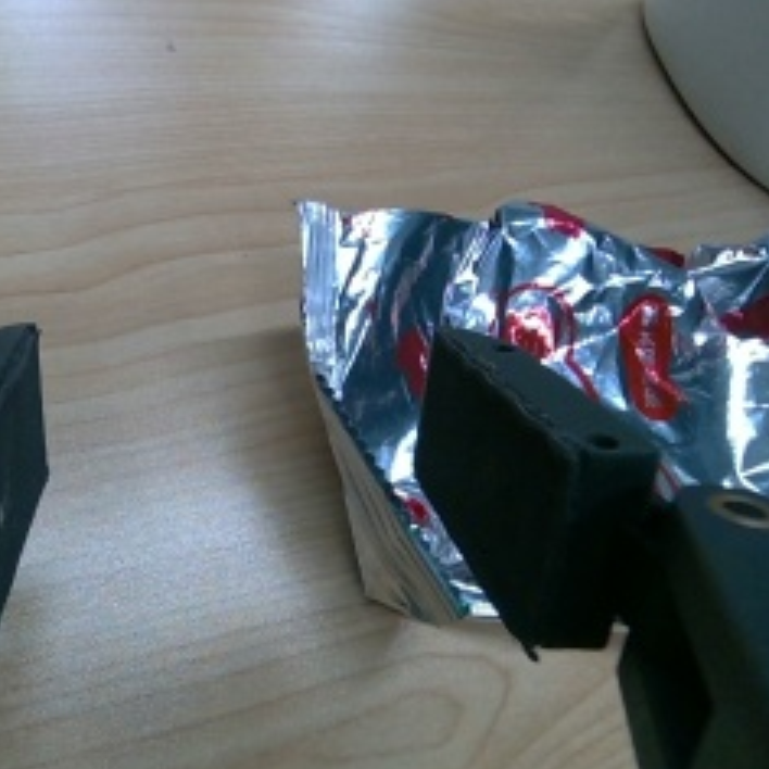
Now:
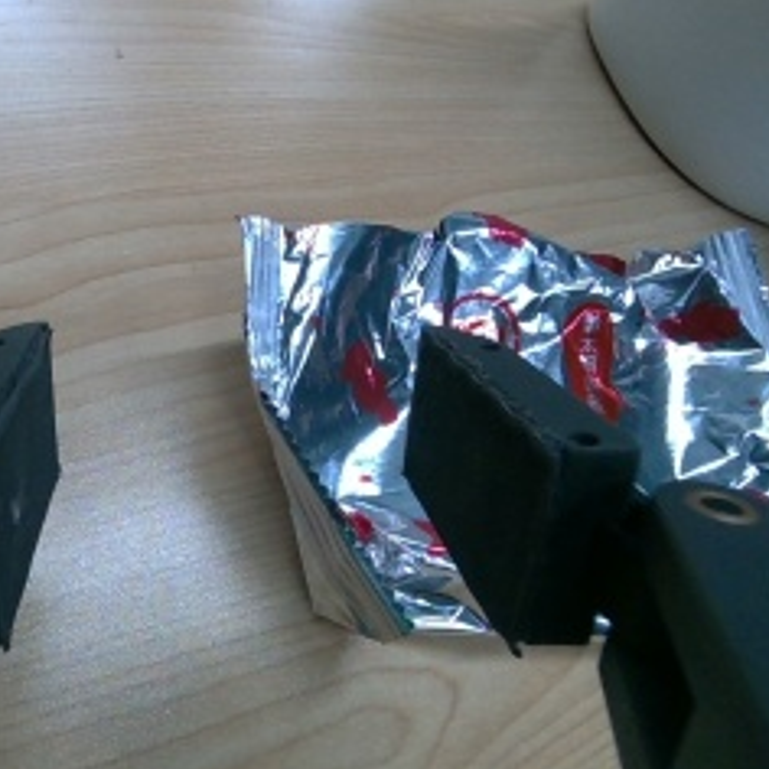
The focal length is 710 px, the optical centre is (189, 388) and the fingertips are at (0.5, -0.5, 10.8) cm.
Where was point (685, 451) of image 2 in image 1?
[747, 448]
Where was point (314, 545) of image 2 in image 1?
[368, 528]
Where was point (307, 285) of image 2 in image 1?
[363, 270]
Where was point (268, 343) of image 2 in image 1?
[324, 327]
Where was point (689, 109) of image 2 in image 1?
[751, 103]
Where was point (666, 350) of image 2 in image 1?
[727, 345]
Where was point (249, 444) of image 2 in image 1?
[303, 428]
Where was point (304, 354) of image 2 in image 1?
[359, 339]
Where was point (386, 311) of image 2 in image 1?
[440, 299]
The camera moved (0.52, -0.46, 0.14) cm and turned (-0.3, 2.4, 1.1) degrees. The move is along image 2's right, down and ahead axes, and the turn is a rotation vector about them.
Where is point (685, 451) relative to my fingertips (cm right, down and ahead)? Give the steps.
In image 1: (747, 448)
Lens distortion: small
With the camera's turn undone = (747, 448) rotated by (0.3, -2.4, -1.1) degrees = (701, 432)
Disparity in y = 432 - 451 = -19 px
Pixels from centre = 432 - 388 = 44 px
Depth = (focal length * move down - pixels from centre * move ahead) / disparity = (710 * (-0.46) - 44 * 0.14) / (-19) = (-326.6 - 6.16) / (-19) = -332.76 / (-19) = 17.5 cm
Right of the camera ~ 12.4 cm
Down from the camera ~ 1.6 cm
From the fingertips = (right, down, depth) - fingertips = (12.4, 1.6, 17.5) - (0.5, -0.5, 10.8) = (11.9, 2.1, 6.7) cm
Would closing now pinch that exact spot? no
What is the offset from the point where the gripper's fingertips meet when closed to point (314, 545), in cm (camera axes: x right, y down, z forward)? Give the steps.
In image 1: (368, 528)
Lens distortion: small
With the camera's turn undone = (368, 528) rotated by (0.3, -2.4, -1.1) degrees = (339, 520)
Disparity in x = 339 - 314 = 25 px
Pixels from centre = 339 - 189 = 150 px
Depth = (focal length * move right - pixels from centre * move ahead) / disparity = (710 * 0.52 - 150 * 0.14) / 25 = (369.2 - 21) / 25 = 348.2 / 25 = 13.9 cm
Right of the camera = (x - centre x) * depth / focal length = (314 - 189) * 13.9 / 710 = 2.4 cm
Down from the camera = (y - centre y) * depth / focal length = (545 - 388) * 13.9 / 710 = 3.1 cm
From the fingertips = (right, down, depth) - fingertips = (2.4, 3.1, 13.9) - (0.5, -0.5, 10.8) = (1.9, 3.6, 3.1) cm
Would closing now pinch that exact spot? no
